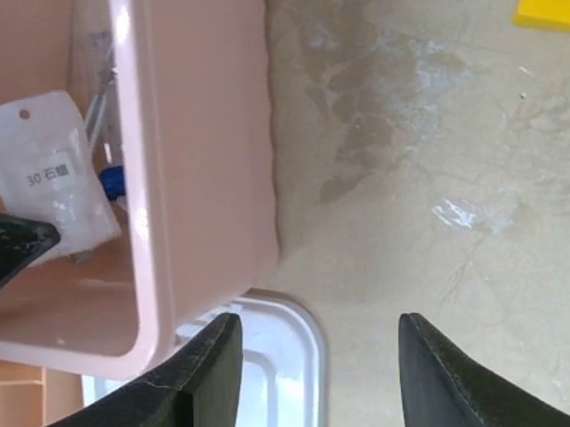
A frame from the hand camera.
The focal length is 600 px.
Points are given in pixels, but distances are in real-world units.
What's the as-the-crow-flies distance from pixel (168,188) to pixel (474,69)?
Around 17.4 cm, point to point.

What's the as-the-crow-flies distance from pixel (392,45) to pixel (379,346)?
Around 17.8 cm, point to point.

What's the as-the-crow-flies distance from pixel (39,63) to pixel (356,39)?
Around 22.9 cm, point to point.

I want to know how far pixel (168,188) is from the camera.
Depth: 26.9 cm.

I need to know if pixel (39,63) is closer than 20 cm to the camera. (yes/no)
no

